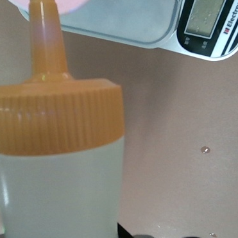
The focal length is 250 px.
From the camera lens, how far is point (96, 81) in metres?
0.086

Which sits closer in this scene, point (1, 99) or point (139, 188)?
point (1, 99)

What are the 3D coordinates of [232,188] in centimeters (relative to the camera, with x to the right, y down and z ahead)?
(14.8, 9.2, 33.3)

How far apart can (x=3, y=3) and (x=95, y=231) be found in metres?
0.280

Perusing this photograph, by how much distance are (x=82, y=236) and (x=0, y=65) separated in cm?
31.5

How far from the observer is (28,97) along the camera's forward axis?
0.240 feet

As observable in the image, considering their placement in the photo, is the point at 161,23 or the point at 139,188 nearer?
the point at 161,23

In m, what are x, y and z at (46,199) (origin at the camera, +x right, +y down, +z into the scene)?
(-0.024, 0.027, 0.079)

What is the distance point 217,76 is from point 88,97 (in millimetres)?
202

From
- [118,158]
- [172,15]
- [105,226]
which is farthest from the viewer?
[118,158]

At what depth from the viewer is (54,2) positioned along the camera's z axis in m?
0.103

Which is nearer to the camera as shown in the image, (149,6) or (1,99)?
(1,99)

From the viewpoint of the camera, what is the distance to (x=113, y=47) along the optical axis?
0.871 feet

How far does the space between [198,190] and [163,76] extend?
18.5 centimetres

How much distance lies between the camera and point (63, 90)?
3.01 inches

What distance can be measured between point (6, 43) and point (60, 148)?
0.286 meters

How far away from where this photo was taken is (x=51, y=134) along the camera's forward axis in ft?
0.246

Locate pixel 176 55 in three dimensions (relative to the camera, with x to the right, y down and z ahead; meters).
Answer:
(0.055, -0.061, 0.249)

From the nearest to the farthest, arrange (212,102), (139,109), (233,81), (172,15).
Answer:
1. (172,15)
2. (233,81)
3. (212,102)
4. (139,109)

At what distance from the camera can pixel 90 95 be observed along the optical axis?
7.9 cm

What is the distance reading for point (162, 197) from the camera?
396 mm

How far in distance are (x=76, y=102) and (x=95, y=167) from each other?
2.4 cm

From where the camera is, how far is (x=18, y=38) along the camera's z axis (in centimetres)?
29.9
